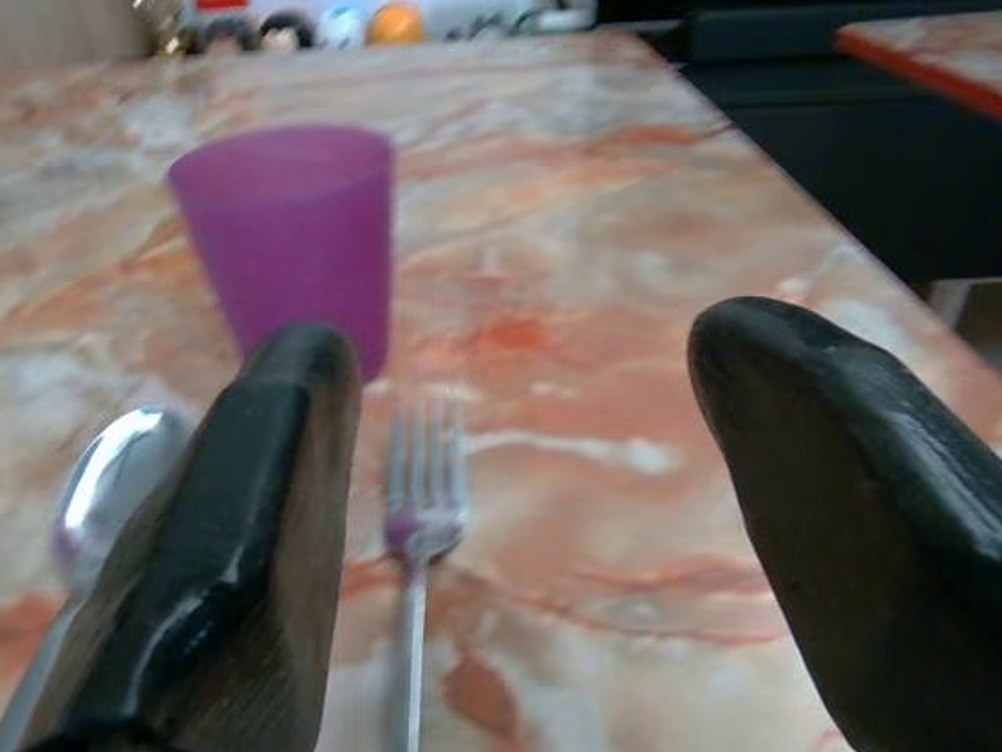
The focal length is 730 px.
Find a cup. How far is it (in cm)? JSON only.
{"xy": [290, 235], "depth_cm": 21.4}
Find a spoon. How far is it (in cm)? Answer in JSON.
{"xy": [114, 494], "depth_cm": 20.6}
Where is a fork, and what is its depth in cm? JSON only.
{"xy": [416, 566], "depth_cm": 19.6}
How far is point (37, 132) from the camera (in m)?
0.592
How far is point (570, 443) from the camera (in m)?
0.235
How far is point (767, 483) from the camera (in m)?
0.085
